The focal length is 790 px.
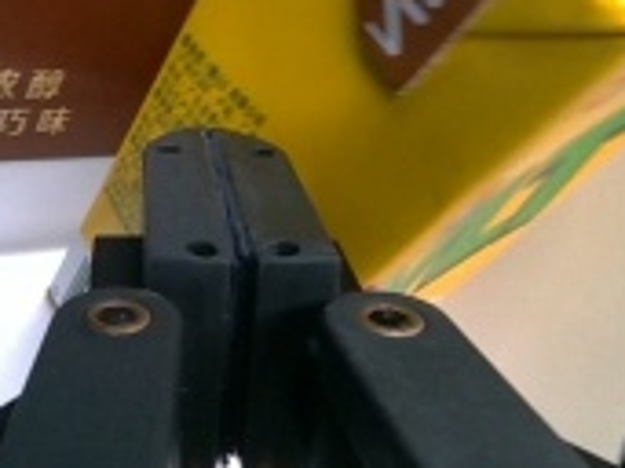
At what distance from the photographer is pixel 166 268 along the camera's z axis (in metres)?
0.08

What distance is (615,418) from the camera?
154 millimetres

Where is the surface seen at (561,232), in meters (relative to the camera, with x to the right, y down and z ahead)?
(0.045, -0.001, 0.159)

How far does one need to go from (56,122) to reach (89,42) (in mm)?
22

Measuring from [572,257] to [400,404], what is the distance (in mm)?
102

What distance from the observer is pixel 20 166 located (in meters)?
0.16

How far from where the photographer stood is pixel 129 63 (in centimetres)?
14.9

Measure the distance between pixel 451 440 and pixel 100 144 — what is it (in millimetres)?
125

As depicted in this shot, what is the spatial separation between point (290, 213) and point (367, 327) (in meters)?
0.02

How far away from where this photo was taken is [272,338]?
80 millimetres

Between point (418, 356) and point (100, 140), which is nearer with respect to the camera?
point (418, 356)

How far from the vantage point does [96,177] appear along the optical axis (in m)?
0.17

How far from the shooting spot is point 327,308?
77 mm

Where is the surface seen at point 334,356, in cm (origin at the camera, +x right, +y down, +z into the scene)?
(0.2, 1.1, 7.2)

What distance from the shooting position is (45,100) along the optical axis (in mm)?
148

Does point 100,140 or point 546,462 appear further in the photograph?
point 100,140

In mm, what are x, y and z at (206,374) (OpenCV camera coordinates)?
(-11, 14, 79)

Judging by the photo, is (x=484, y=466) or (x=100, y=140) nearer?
(x=484, y=466)

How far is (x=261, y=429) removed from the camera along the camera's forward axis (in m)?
0.09

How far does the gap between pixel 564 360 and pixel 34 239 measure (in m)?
0.10

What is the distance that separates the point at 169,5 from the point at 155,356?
94 millimetres
